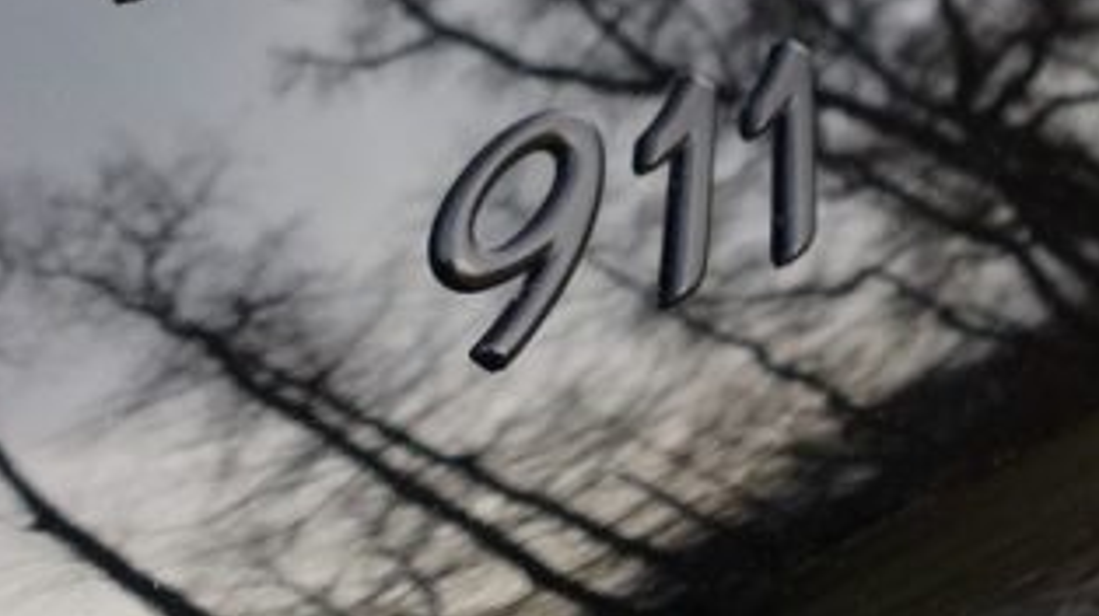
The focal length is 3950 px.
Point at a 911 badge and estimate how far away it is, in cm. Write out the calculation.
Location: (586, 180)
Opposite edges: (435, 274), (813, 117)
Size in the image = √((813 − 435)² + (274 − 117)²) = 409 px
Actual size ≈ 10.5 cm
Distance from the camera = focal length × actual size / size in the image = 3950 × 10.5 / 409 = 101.4 cm
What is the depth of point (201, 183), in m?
0.97
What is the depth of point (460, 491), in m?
0.97
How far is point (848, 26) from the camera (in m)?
1.07
